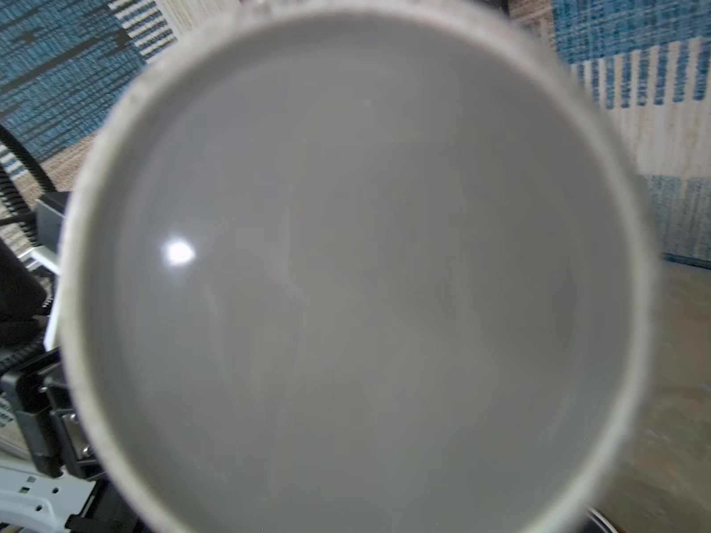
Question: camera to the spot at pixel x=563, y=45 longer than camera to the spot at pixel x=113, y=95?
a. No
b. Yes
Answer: a

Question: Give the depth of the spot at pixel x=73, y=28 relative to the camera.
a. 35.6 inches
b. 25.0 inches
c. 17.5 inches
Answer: c

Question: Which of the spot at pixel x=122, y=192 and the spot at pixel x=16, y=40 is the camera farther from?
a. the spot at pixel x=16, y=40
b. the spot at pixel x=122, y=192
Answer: a

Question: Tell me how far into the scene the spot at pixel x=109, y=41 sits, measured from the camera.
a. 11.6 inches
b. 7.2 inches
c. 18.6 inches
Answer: c

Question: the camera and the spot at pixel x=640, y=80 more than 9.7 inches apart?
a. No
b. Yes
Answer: b

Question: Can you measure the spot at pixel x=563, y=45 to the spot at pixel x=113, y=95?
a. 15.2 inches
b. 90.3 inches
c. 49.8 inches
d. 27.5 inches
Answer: d

